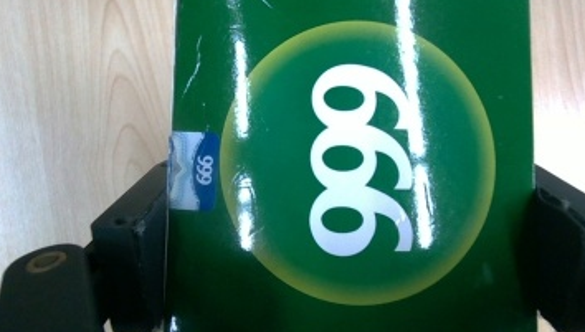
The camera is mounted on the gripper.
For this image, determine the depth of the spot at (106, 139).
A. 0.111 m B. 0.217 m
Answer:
B
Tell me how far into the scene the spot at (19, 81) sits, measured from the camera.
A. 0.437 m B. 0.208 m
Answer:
B
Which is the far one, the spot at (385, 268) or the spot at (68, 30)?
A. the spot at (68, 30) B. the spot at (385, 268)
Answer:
A
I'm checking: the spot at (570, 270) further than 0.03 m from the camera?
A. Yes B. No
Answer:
A
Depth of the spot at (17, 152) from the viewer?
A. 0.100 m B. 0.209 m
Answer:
B
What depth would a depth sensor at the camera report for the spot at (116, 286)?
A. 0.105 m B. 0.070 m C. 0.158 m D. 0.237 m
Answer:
B
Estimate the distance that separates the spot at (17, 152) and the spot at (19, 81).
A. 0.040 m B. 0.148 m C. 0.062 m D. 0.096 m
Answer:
A
